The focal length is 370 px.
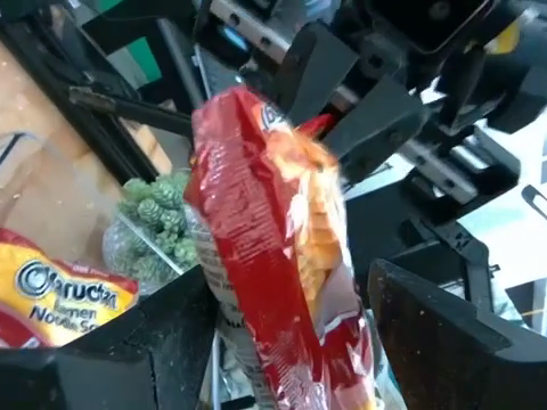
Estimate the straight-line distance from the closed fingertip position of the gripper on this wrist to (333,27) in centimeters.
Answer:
13.0

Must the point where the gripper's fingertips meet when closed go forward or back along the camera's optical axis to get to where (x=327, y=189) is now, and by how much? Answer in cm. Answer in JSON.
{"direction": "back", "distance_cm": 3.1}

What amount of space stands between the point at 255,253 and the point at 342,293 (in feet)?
0.08

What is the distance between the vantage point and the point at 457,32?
171 millimetres

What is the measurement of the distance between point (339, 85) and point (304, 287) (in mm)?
117

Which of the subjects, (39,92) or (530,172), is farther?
(530,172)

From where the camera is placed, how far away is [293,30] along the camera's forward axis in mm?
196

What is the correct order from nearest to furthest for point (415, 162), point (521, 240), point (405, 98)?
point (405, 98) → point (415, 162) → point (521, 240)

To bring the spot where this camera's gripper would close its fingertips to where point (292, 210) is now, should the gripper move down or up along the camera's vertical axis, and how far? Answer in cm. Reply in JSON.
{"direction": "up", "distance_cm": 1.9}

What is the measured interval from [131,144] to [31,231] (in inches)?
8.45

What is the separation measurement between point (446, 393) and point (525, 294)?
15.518 feet

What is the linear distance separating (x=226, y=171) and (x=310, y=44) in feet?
0.41

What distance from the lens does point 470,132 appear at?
190 millimetres

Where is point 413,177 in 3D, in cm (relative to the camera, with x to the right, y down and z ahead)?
(8.2, -1.6, 22.0)

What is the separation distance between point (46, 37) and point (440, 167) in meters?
0.43

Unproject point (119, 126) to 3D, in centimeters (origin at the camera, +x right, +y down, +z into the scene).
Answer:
(-20.3, -10.2, 47.6)

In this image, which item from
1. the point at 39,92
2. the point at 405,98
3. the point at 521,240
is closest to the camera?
the point at 405,98

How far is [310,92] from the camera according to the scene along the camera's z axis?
0.535 feet

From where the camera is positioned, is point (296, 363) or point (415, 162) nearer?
point (296, 363)

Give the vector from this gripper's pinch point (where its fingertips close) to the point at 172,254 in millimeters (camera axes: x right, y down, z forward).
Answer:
(-96, 24, 217)

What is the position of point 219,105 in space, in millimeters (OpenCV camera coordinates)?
(-10, -17, 64)

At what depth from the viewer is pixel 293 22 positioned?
0.20 m

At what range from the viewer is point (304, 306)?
0.251ft

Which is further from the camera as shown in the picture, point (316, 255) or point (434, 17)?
point (434, 17)

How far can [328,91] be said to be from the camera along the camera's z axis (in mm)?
165

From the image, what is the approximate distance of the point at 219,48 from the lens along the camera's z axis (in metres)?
0.21

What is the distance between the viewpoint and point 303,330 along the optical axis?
78 millimetres
